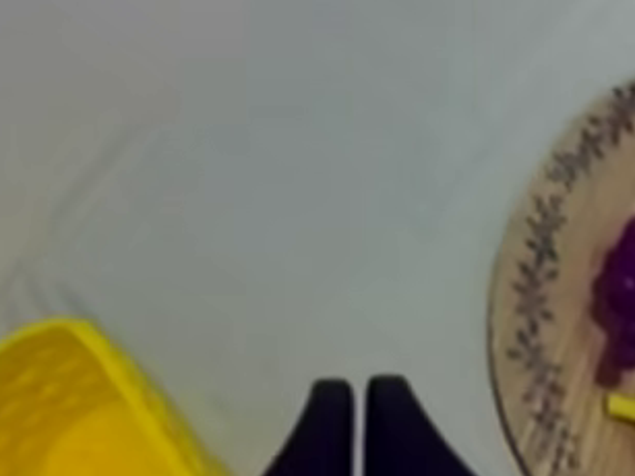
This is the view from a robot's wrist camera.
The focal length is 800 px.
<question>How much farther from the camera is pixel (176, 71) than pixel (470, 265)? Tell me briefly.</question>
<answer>Estimated 4.9 in.</answer>
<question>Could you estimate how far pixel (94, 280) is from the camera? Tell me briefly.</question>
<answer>About 22.4 in.</answer>
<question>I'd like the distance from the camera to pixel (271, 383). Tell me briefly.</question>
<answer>Maybe 19.1 in.</answer>
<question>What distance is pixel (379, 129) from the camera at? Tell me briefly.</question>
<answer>Roughly 20.5 in.</answer>
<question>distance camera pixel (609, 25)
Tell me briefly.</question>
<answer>About 19.3 in from the camera.</answer>
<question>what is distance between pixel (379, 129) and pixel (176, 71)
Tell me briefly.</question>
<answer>About 6.7 in, straight-line.</answer>
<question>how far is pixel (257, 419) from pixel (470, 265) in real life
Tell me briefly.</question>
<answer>Around 6.2 in.</answer>
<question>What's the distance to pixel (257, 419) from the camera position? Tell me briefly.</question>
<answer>It's about 18.9 in away.</answer>
